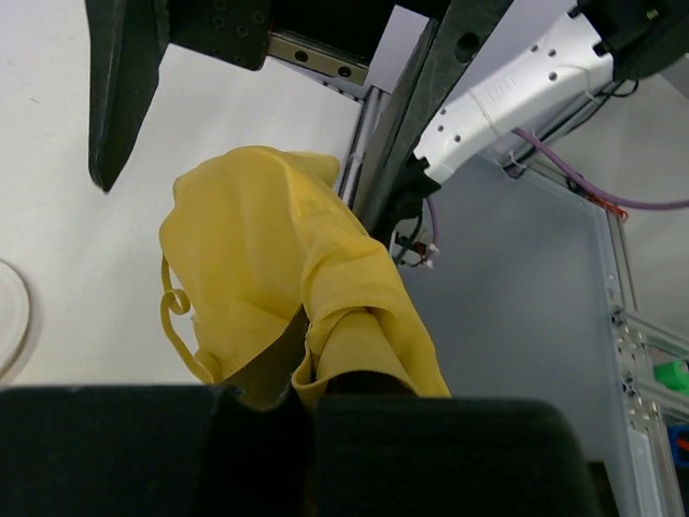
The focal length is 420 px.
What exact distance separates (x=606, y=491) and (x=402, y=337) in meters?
0.628

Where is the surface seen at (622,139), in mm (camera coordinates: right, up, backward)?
(508, 221, -756)

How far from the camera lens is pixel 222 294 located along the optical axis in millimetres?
172

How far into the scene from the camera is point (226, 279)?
16.8 cm

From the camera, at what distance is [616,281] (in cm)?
75.3

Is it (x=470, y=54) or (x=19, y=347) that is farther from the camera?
(x=19, y=347)

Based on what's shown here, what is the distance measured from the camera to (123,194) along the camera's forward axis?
47.4 centimetres

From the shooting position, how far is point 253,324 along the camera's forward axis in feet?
0.488

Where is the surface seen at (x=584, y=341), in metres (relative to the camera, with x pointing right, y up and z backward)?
(0.384, -0.129, -0.666)

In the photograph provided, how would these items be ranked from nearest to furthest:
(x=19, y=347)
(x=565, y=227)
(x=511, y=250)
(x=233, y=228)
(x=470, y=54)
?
1. (x=470, y=54)
2. (x=233, y=228)
3. (x=19, y=347)
4. (x=511, y=250)
5. (x=565, y=227)

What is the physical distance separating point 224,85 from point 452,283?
1.444 ft

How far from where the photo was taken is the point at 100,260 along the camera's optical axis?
0.433m

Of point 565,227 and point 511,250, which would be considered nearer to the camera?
point 511,250

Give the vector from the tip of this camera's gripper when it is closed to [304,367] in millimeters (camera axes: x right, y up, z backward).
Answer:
(-2, -4, 62)

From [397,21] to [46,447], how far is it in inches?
28.57

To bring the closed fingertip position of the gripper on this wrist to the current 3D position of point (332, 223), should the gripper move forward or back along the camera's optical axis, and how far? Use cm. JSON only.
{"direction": "back", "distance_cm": 2.8}

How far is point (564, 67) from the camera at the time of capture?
383 millimetres

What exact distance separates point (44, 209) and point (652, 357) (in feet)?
2.995

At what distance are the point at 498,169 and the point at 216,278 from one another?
2.382 feet

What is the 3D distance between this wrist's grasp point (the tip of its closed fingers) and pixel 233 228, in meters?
0.047

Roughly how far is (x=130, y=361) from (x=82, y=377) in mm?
41

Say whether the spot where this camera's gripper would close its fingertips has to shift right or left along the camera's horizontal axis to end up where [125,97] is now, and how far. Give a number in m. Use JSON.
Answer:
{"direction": "left", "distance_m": 0.066}

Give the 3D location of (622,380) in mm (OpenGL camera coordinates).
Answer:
(437, -187, -651)

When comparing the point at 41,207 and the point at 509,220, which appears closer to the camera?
the point at 41,207

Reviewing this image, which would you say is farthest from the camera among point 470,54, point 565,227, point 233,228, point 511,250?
point 565,227

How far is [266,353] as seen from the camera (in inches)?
3.81

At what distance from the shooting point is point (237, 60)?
182 millimetres
